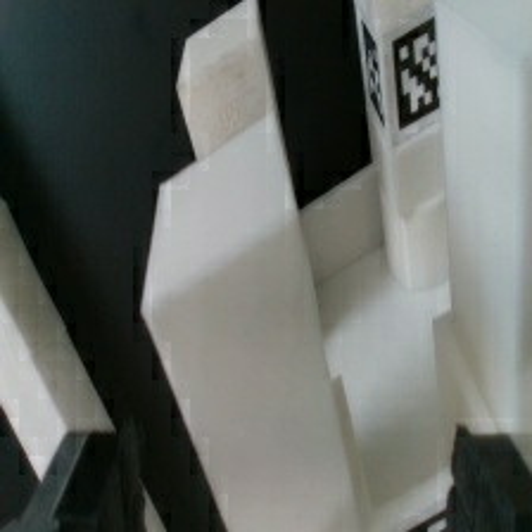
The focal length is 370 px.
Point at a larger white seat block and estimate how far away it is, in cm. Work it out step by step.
Position in the image: (229, 309)
Edge pixels: (160, 353), (319, 322)
Size in the image = sqrt((319 - 160)^2 + (353 - 322)^2) = 162 px
Real size: about 3.9 cm
Depth = focal length * real size / size in the image = 370 * 3.9 / 162 = 8.9 cm
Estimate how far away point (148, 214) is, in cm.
19.7
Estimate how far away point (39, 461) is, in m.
0.17
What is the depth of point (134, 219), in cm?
19.7
